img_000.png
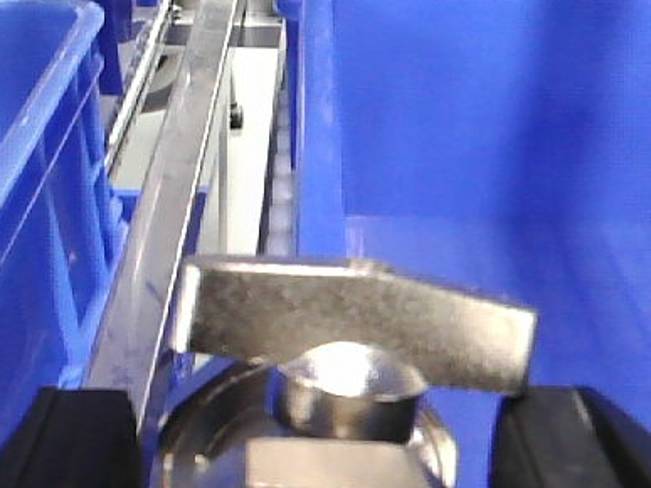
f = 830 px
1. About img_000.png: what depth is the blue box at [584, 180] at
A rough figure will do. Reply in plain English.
The depth of the blue box at [584, 180] is 528 mm.
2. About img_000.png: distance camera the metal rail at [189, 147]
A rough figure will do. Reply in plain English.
The z-distance from the camera to the metal rail at [189, 147] is 627 mm.
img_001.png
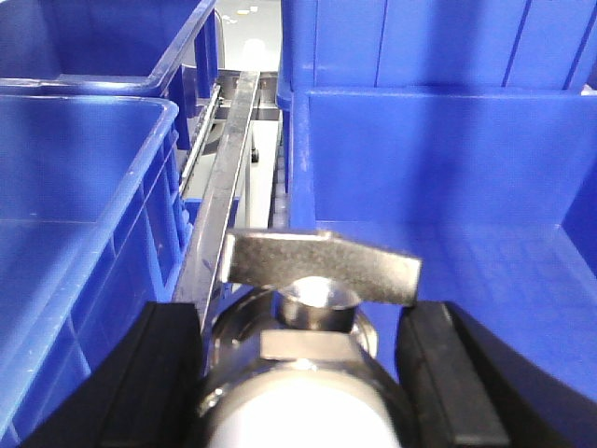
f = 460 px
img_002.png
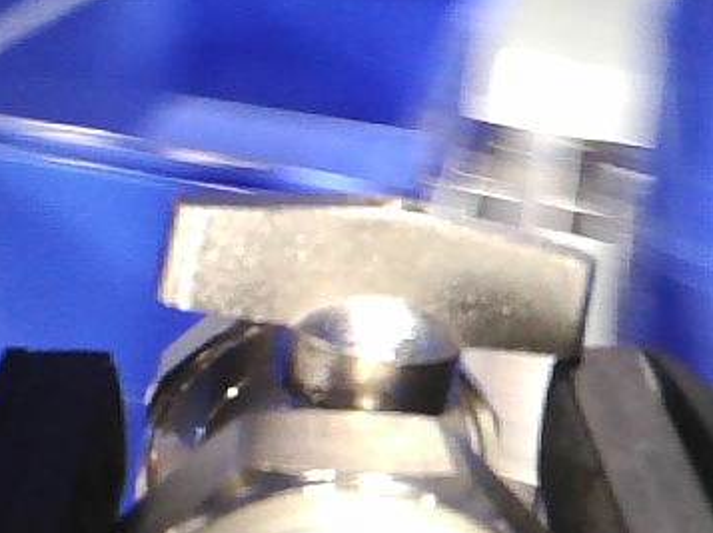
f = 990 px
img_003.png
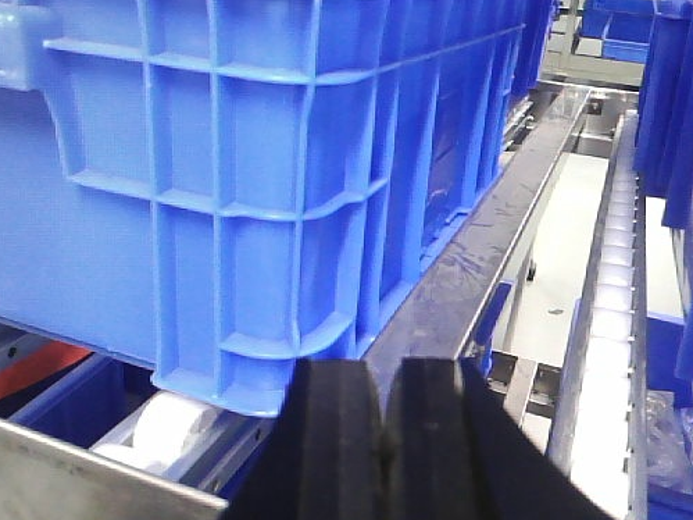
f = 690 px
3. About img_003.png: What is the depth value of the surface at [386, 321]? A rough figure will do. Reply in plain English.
The camera sees the surface at [386, 321] at a depth of 339 mm.
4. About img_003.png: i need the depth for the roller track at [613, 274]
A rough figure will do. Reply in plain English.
The camera depth at the roller track at [613, 274] is 475 mm.
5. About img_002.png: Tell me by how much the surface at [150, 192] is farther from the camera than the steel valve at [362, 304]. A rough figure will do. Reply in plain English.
Relative to the camera, the surface at [150, 192] is deeper than the steel valve at [362, 304] by 416 mm.
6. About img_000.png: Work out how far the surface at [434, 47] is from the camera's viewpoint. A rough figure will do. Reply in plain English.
The range from the camera to the surface at [434, 47] is 484 mm.
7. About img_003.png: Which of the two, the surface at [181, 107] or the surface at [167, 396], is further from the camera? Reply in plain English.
Comparing how far the surface at [181, 107] and the surface at [167, 396] are from the camera, the farther is the surface at [167, 396].
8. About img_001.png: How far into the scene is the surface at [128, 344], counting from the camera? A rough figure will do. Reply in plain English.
Looking through the camera, the surface at [128, 344] is about 93 mm away.
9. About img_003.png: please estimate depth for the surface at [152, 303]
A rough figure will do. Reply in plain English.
The surface at [152, 303] appears at a camera distance of 287 mm.
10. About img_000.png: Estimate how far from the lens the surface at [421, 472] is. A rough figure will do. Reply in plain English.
The camera depth at the surface at [421, 472] is 97 mm.
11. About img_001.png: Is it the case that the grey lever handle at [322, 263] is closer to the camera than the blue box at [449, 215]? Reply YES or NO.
YES
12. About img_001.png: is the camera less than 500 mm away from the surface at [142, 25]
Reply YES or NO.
NO
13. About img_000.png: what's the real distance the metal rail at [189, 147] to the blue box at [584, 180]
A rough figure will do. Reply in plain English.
The distance of the metal rail at [189, 147] from the blue box at [584, 180] is about 289 mm.
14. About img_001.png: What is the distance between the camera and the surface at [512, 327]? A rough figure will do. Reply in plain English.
The camera depth at the surface at [512, 327] is 447 mm.
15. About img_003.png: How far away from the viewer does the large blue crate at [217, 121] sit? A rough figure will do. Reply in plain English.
The camera is separated from the large blue crate at [217, 121] by 230 mm.
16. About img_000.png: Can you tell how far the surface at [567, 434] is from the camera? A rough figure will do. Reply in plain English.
The camera sees the surface at [567, 434] at a depth of 102 mm.
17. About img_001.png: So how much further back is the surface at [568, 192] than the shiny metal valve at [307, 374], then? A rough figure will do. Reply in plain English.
Relative to the shiny metal valve at [307, 374], the surface at [568, 192] is further back by 428 mm.
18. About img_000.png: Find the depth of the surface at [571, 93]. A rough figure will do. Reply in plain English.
The camera sees the surface at [571, 93] at a depth of 498 mm.
